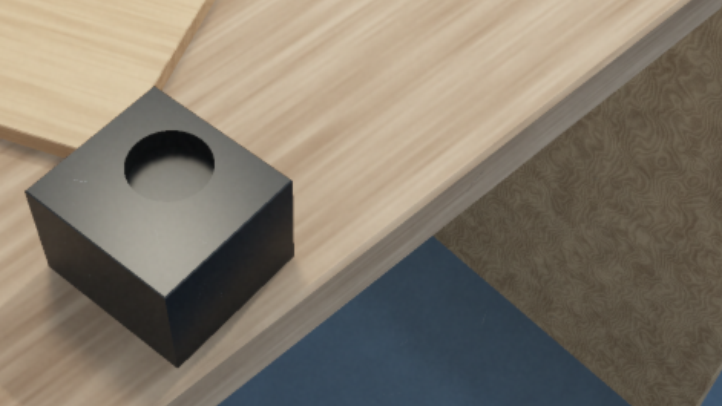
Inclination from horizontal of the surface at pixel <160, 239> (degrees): 0
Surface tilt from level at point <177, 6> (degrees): 0
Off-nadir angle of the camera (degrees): 36
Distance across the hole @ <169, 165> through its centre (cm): 2.9
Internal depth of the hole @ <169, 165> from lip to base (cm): 0.9
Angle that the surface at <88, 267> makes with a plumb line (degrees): 0
